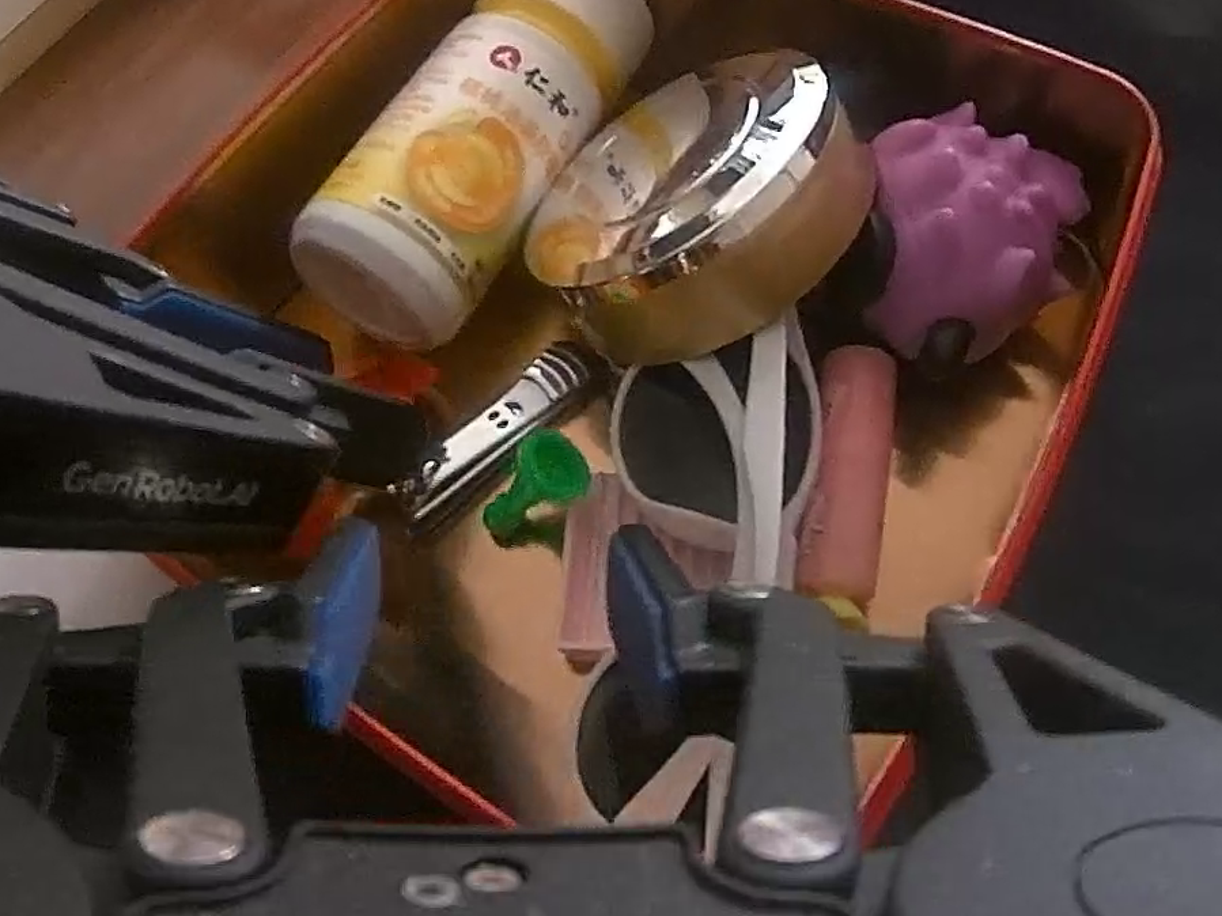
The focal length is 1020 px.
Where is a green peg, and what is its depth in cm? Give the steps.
Location: (538, 485)
Edges: (488, 530), (575, 446)
Size in pixels = √((575 − 488)² + (530 − 446)²) = 121 px
Real size ≈ 2.6 cm
Depth = focal length × real size / size in pixels = 1020 × 2.6 / 121 = 21.9 cm
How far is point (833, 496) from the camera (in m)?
0.184
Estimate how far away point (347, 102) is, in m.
0.249
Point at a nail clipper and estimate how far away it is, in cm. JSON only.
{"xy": [502, 430], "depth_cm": 22.2}
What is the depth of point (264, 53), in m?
1.594
